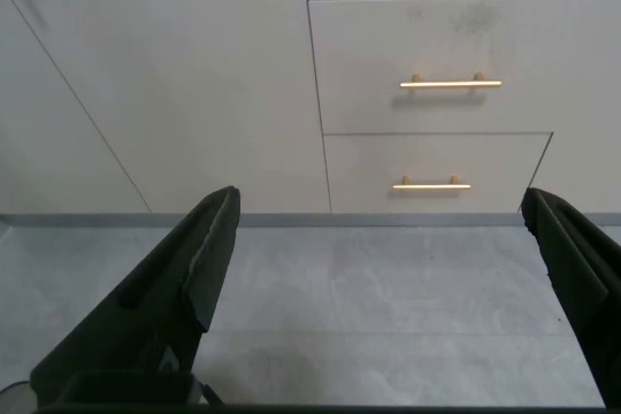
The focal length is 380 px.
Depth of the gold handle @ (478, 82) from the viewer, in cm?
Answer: about 58.4 cm
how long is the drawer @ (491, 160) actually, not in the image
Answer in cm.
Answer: about 41.5 cm
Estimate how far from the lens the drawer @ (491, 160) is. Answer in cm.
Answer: about 73.2 cm
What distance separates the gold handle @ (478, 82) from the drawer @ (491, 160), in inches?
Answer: about 7.7 in
